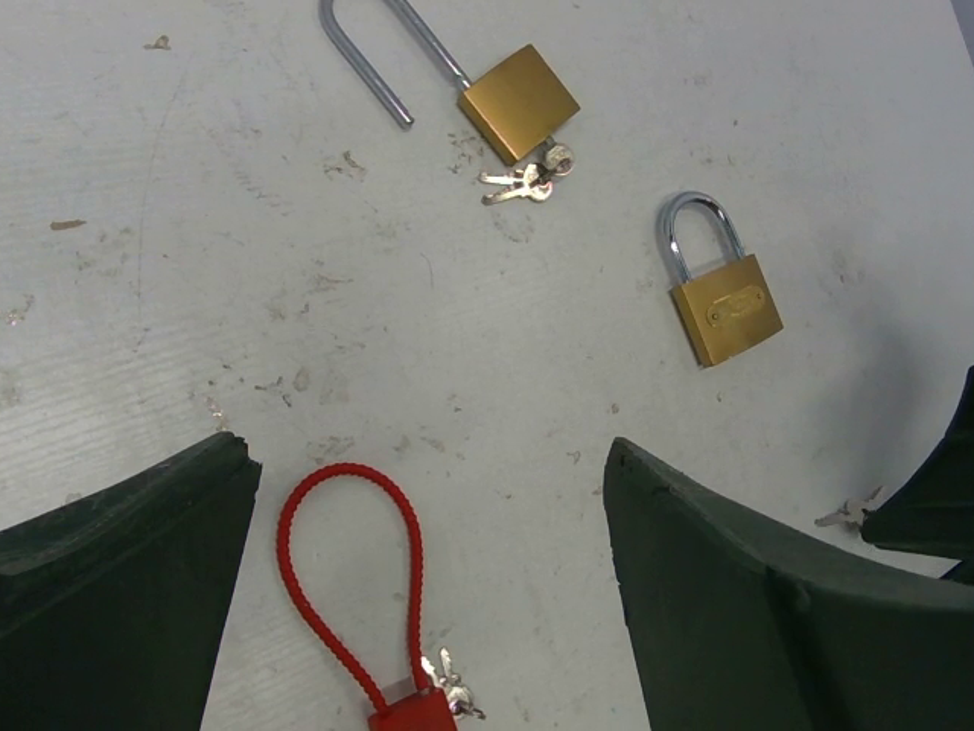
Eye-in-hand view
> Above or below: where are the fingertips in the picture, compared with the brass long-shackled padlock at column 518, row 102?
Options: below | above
below
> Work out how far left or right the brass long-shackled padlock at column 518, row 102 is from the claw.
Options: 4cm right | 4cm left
4cm right
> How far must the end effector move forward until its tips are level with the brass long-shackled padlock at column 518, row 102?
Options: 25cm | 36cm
25cm
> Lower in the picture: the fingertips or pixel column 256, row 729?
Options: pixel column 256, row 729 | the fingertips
pixel column 256, row 729
